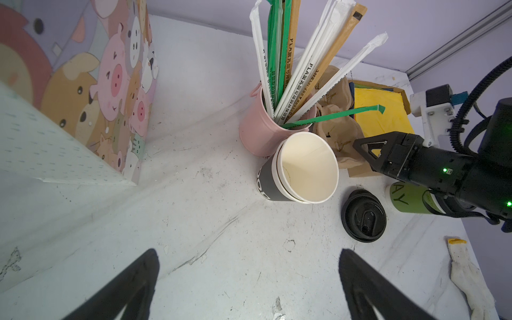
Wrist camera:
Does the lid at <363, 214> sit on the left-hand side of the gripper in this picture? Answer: No
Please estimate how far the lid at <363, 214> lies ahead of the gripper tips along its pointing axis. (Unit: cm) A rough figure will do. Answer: 21
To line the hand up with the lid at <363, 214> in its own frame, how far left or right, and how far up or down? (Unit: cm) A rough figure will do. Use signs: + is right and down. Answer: [22, 17]
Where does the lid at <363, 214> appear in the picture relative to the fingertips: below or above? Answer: Above
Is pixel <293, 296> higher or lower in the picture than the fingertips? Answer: Lower
